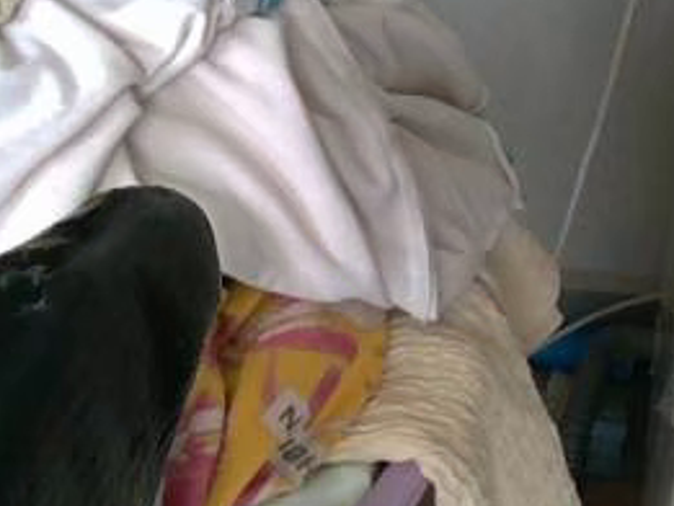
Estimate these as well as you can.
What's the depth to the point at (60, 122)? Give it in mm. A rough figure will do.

313 millimeters

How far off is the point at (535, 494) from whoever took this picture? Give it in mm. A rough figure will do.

397 millimeters

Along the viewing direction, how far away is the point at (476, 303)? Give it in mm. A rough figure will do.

405 millimeters

